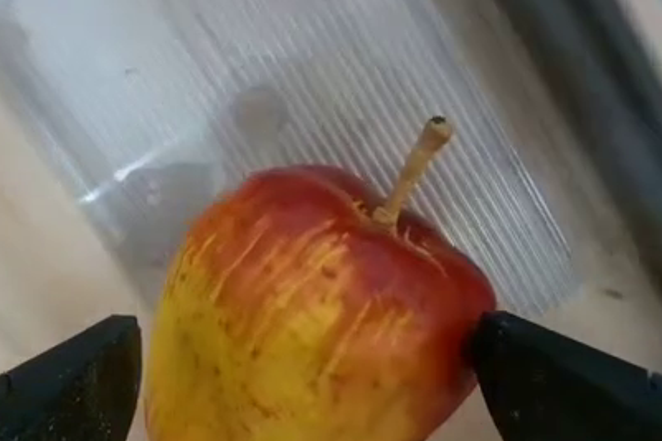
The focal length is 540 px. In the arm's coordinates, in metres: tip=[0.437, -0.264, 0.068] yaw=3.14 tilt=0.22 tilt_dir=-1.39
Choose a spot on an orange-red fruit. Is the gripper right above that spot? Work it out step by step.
Orange-red fruit: at (309, 346)
Where the gripper would land: (315, 328)
Offset right in the image ≈ -0.002 m
Offset up in the image ≈ 0.004 m
Image right, in the arm's axes = (cos(yaw), sin(yaw)) = (cos(3.14), sin(3.14)) = (-1.000, 0.002)
Image up, in the arm's axes = (-sin(yaw), cos(yaw)) = (-0.002, -1.000)
Move = offset right × image right + offset up × image up = -0.002 × (-1.000, 0.002) + 0.004 × (-0.002, -1.000) = (0.002, -0.004) m
New position = tip + move = (0.437, -0.264) + (0.002, -0.004) = (0.439, -0.268) m
Distance to move = √(0.002² + (-0.004)²) = 0.004 m
Lined up (within 0.02 m)? 0.004 < 0.02, so yes
